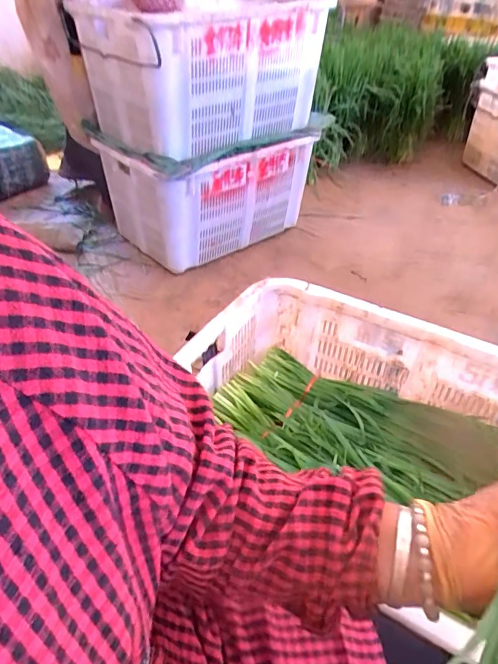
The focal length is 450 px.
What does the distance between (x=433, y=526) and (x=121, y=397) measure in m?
0.23

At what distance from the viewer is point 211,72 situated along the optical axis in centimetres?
131.7

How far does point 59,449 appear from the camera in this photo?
0.634ft

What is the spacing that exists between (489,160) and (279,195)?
1223mm

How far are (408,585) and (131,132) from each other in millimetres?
1456

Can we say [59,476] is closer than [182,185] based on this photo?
Yes

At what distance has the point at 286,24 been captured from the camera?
139.5cm

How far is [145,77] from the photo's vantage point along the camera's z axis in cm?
127.2

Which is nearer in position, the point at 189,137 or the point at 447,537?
the point at 447,537

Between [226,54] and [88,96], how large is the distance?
1.691 ft

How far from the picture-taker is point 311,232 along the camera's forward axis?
76.24 inches

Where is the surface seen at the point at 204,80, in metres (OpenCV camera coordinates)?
(-0.129, -0.712, 1.330)

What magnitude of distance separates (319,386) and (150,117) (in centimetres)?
93.7

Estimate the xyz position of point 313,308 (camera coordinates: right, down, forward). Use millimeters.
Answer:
(123, -43, 895)

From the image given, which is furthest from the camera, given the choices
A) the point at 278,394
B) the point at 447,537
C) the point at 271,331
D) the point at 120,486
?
the point at 271,331

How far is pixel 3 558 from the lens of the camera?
0.545 ft

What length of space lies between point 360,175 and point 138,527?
93.83 inches

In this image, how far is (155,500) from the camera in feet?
0.76

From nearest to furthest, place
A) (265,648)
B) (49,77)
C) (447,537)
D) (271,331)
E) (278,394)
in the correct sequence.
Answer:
(447,537)
(265,648)
(278,394)
(271,331)
(49,77)

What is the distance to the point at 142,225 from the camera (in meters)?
1.61

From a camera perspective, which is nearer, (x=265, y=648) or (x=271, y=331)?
(x=265, y=648)

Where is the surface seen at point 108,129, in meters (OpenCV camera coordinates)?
(-0.465, -0.666, 1.517)
